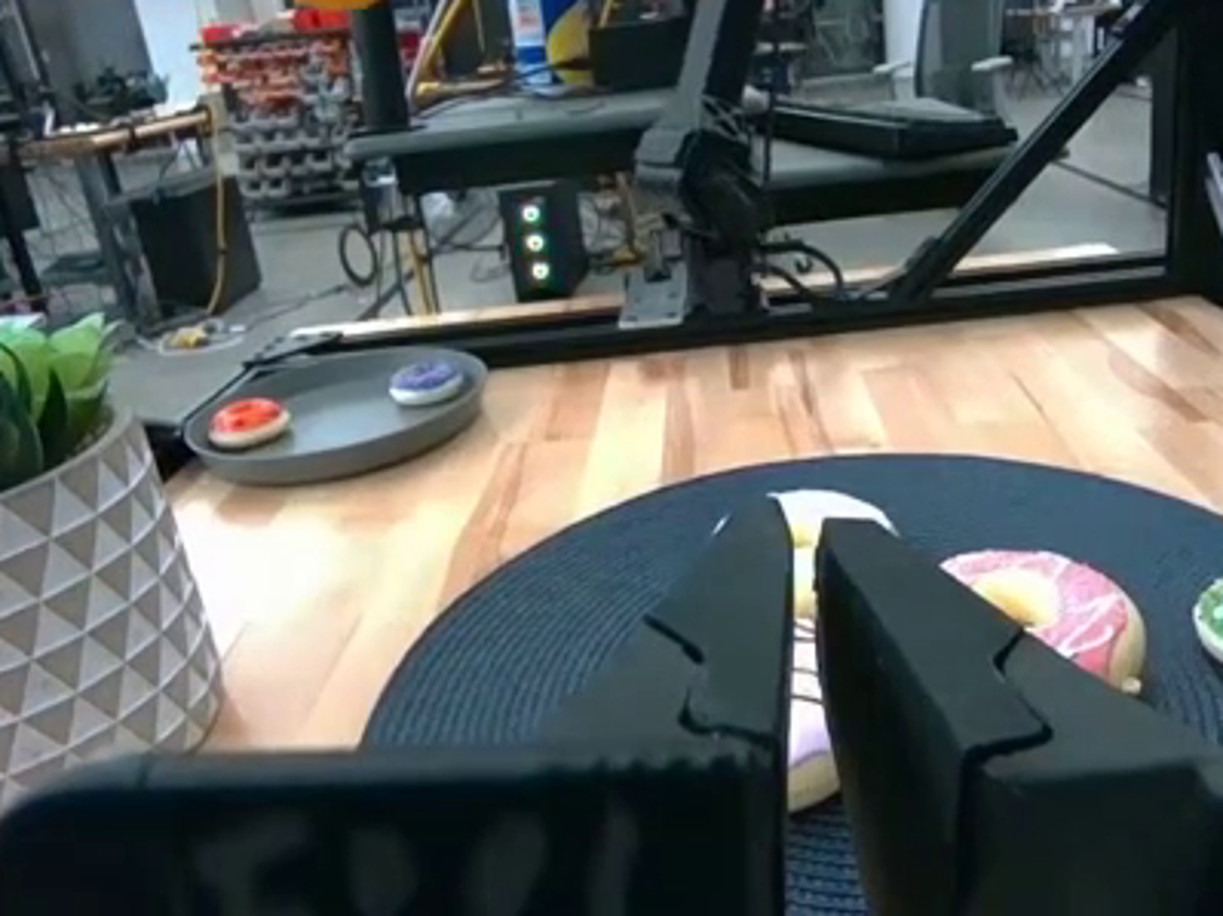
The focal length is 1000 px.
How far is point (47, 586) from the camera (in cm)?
32.2
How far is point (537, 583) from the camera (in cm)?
47.4
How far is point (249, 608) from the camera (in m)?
0.484
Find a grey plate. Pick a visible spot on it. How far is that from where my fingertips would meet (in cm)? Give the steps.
Where the fingertips would meet: at (811, 547), depth ~ 11.0 cm
Grey plate: at (354, 436), depth ~ 65.0 cm
Ahead = object depth - fingertip depth = 65.0 - 11.0 = 54.0 cm
Right of the fingertips ~ -25.0 cm
Down from the fingertips ~ 2.2 cm
Distance = sqrt(ahead**2 + right**2 + down**2) = sqrt(54.0**2 + (-25.0)**2 + 2.2**2) = 59.5 cm
